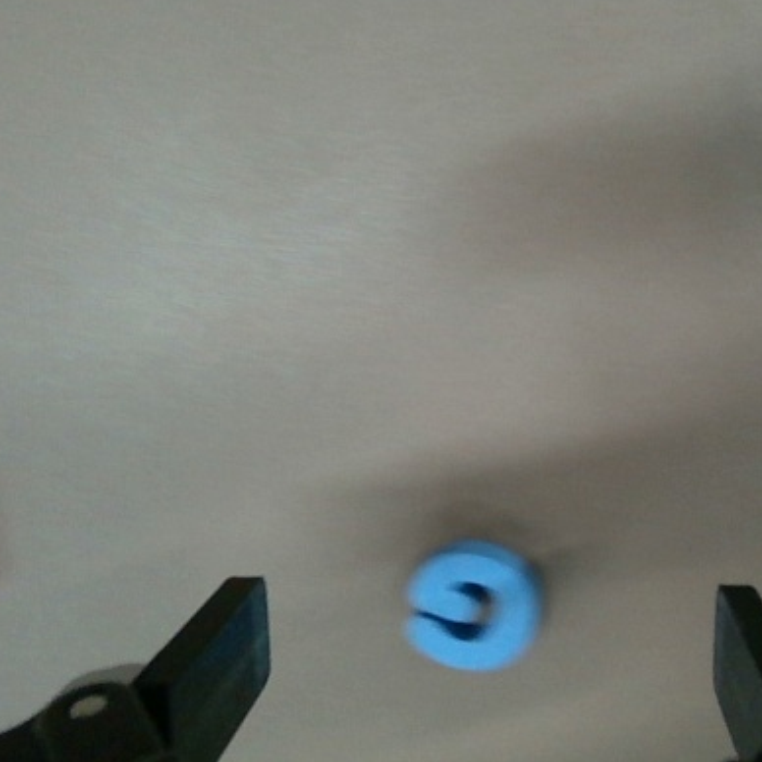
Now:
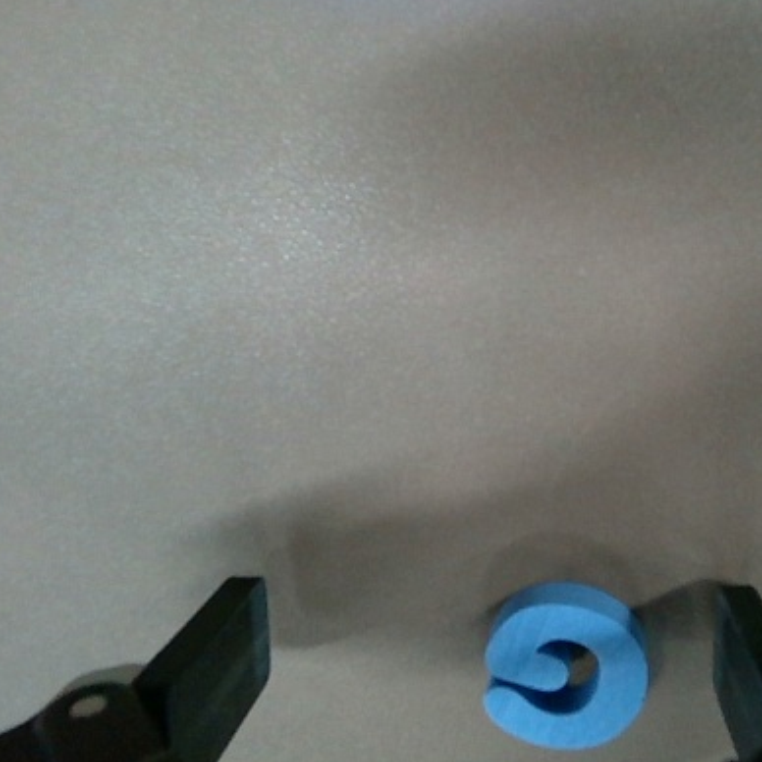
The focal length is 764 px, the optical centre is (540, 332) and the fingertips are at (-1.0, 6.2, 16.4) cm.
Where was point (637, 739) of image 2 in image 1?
[530, 667]
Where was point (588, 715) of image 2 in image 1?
[488, 644]
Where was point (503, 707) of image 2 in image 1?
[419, 632]
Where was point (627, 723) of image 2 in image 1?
[520, 653]
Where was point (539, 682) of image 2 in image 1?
[451, 614]
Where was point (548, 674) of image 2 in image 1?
[459, 608]
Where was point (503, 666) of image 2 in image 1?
[421, 599]
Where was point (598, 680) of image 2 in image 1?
[499, 617]
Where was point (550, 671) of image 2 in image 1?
[461, 606]
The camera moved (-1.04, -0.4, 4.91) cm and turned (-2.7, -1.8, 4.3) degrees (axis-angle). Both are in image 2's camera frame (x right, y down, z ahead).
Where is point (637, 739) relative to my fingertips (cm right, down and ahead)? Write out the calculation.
Match in image 1: (530, 667)
Lens distortion: small
With the camera's turn undone = (530, 667) rotated by (2.7, 1.8, -4.3) degrees = (577, 624)
Shift in y = 624 - 739 = -115 px
Pixels from centre = 624 - 332 = 292 px
Depth = (focal length × move down - pixels from centre × move ahead) / shift = (764 × (-0.4) - 292 × 4.91) / (-115) = (-305.6 - 1433.72) / (-115) = -1739.32 / (-115) = 15.1 cm
Right of the camera = (x - centre x) × depth / focal length = (637 - 540) × 15.1 / 764 = 1.9 cm
Down from the camera = (y - centre y) × depth / focal length = (739 - 332) × 15.1 / 764 = 8.0 cm
From the fingertips = (right, down, depth) - fingertips = (1.9, 8.0, 15.1) - (-1.0, 6.2, 16.4) = (2.9, 1.8, -1.3) cm
Between the fingers? no
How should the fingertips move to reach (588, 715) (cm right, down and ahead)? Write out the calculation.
Match in image 1: (488, 644)
Lens distortion: small
With the camera's turn undone = (488, 644) rotated by (2.7, 1.8, -4.3) degrees = (535, 605)
Shift in y = 605 - 715 = -110 px
Pixels from centre = 605 - 332 = 273 px
Depth = (focal length × move down - pixels from centre × move ahead) / shift = (764 × (-0.4) - 273 × 4.91) / (-110) = (-305.6 - 1340.43) / (-110) = -1646.03 / (-110) = 15.0 cm
Right of the camera = (x - centre x) × depth / focal length = (588 - 540) × 15.0 / 764 = 0.9 cm
Down from the camera = (y - centre y) × depth / focal length = (715 - 332) × 15.0 / 764 = 7.5 cm
From the fingertips = (right, down, depth) - fingertips = (0.9, 7.5, 15.0) - (-1.0, 6.2, 16.4) = (1.9, 1.3, -1.4) cm
Between the fingers? maybe
